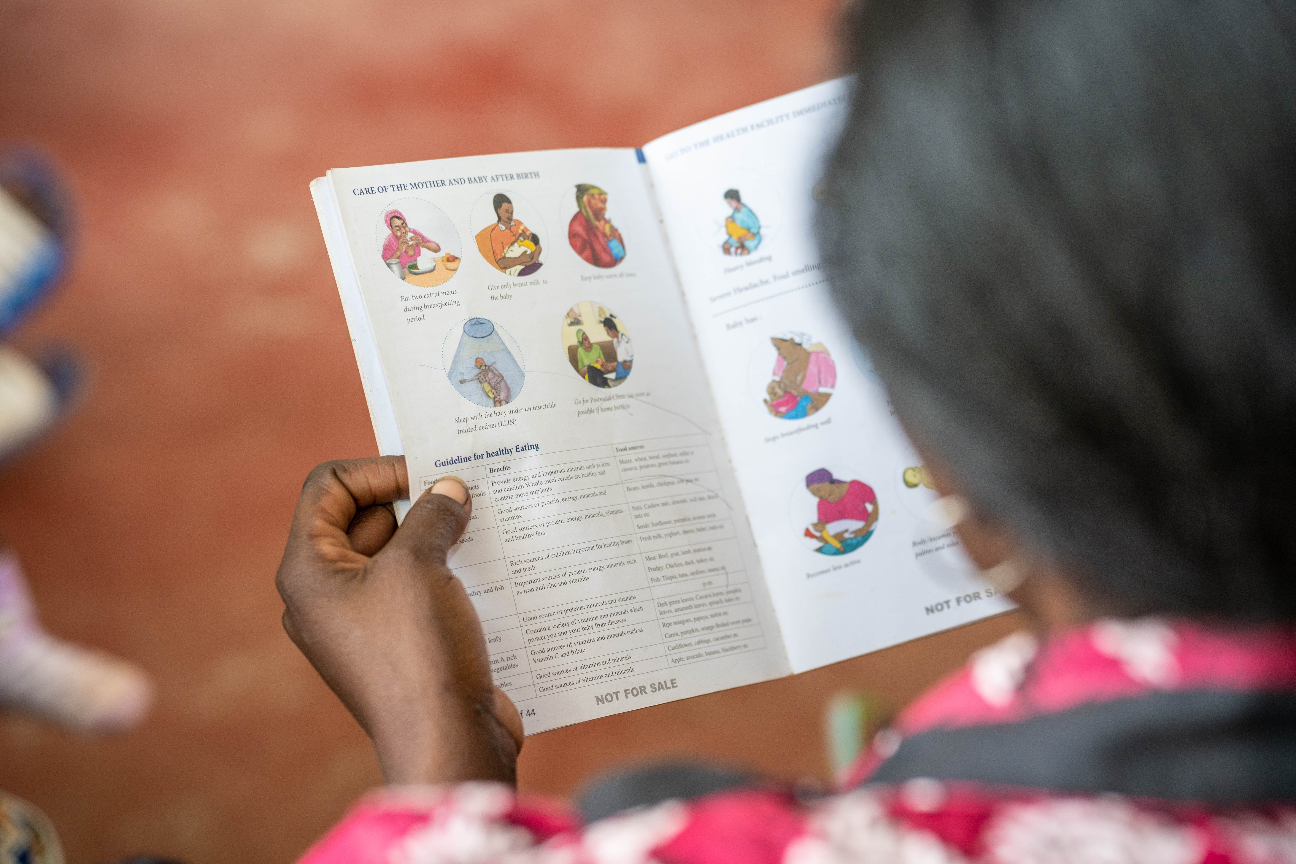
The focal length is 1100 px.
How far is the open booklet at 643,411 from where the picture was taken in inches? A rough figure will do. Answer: around 15 in
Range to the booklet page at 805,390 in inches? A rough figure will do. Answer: around 16 in
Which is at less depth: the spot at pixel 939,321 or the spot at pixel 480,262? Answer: the spot at pixel 939,321
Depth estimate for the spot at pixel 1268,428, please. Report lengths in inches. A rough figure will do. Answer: around 8 in
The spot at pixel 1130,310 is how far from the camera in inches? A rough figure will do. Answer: around 8 in
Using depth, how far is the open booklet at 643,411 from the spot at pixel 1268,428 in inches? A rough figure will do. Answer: around 9 in
